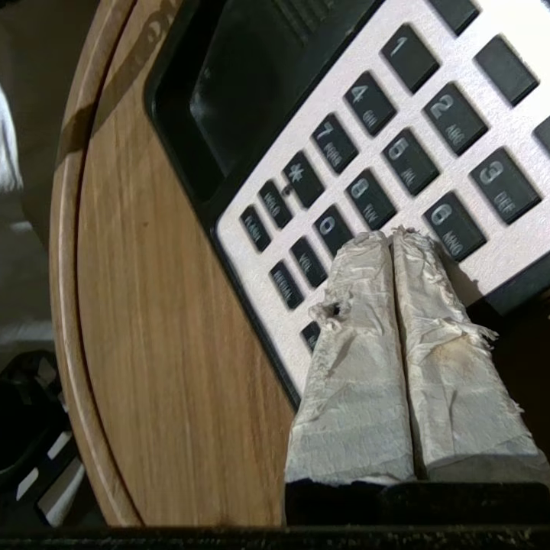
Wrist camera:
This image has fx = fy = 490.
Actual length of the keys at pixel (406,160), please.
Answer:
Estimated 0.6 in.
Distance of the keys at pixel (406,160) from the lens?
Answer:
5.2 in from the camera.
